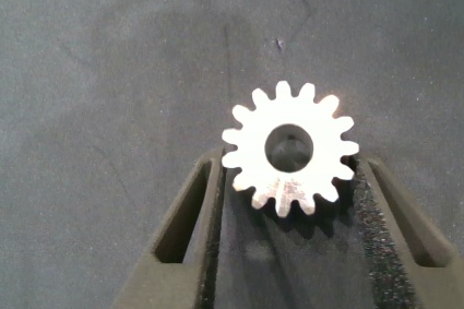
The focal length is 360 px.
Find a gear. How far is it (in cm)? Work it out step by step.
Position in the image: (289, 118)
Endpoints: (237, 147), (358, 151)
Apparent span = √((358 − 237)² + (151 − 147)²) = 121 px
True span ≈ 3.9 cm
Distance from the camera = focal length × true span ÷ apparent span = 360 × 3.9 ÷ 121 = 11.6 cm
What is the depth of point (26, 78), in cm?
14.6
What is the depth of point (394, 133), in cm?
13.2
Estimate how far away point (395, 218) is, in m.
0.096
